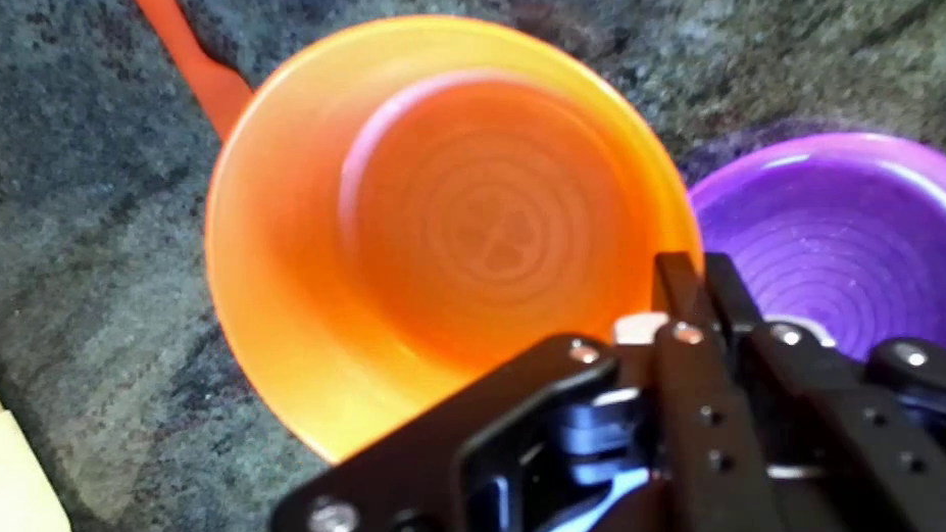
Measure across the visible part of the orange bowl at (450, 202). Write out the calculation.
Actual size ≈ 11.1 cm
Opposite edges: (214, 304), (634, 110)
Size in the image = √((634 - 214)² + (304 - 110)²) = 463 px
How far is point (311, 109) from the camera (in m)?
0.183
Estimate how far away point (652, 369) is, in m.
0.121
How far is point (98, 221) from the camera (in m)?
0.349
